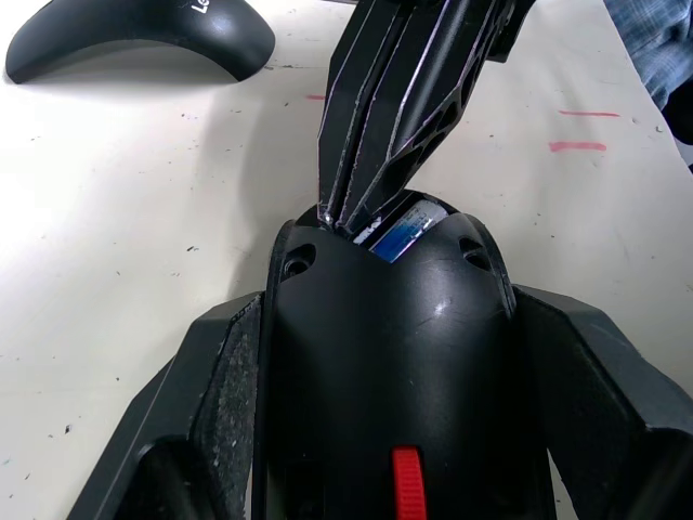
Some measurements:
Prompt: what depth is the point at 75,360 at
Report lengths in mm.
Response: approximately 116 millimeters

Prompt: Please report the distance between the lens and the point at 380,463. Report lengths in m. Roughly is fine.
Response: approximately 0.07 meters

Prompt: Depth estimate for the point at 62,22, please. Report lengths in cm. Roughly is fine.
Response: approximately 17 centimeters

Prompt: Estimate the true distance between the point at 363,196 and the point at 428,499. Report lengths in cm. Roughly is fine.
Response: approximately 6 centimeters

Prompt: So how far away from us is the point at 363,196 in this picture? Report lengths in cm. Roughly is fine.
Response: approximately 10 centimeters

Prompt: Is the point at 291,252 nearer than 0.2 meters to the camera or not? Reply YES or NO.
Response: YES

